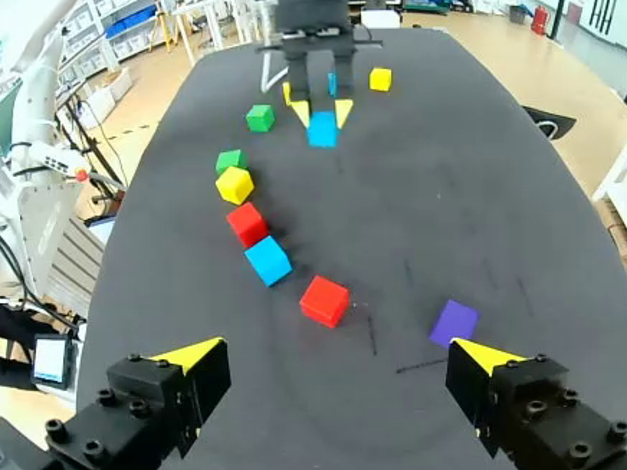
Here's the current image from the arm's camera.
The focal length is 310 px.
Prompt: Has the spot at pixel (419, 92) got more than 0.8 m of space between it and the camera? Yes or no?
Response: No

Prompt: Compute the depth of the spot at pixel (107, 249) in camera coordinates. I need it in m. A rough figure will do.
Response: 0.36 m

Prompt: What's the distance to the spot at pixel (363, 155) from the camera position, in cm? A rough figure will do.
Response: 38 cm

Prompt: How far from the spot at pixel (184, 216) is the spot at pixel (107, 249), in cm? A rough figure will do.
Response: 13 cm

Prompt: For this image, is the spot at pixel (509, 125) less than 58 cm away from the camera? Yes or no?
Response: Yes

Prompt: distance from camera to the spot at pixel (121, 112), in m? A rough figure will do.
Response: 2.35 m

